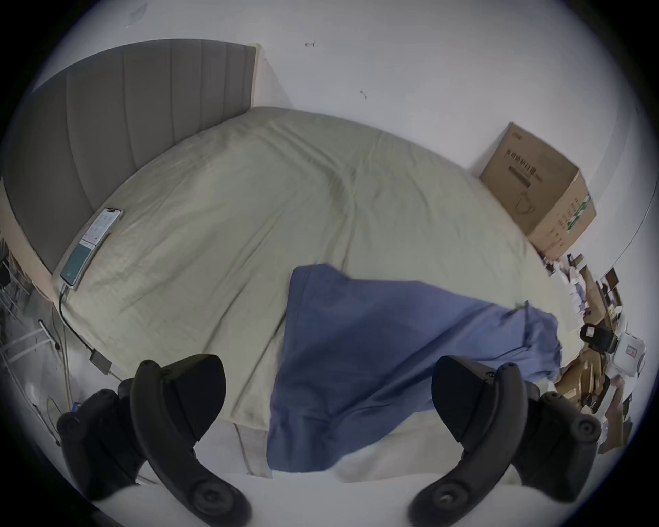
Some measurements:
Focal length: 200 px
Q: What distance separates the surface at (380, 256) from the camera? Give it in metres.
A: 0.275 metres.
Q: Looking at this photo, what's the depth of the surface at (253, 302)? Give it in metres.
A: 0.190 metres.
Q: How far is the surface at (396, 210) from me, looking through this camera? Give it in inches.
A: 14.2 inches.
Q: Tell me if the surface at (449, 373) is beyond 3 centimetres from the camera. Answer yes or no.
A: Yes.
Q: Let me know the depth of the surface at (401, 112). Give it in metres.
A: 0.807 metres.
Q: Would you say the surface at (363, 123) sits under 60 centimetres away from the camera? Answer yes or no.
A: No.
